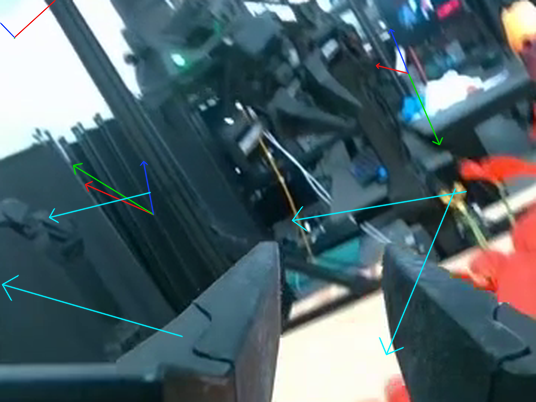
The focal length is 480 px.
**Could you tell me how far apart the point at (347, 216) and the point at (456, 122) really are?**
roughly 36.0 cm

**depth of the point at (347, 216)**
roughly 125.7 cm

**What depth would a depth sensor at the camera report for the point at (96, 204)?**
roughly 271.8 cm

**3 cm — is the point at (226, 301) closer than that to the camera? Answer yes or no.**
no

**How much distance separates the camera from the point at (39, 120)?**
roughly 291.5 cm

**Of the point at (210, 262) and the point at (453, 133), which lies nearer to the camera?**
the point at (210, 262)

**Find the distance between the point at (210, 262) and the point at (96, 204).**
roughly 205.5 cm

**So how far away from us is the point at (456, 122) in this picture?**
roughly 116.3 cm

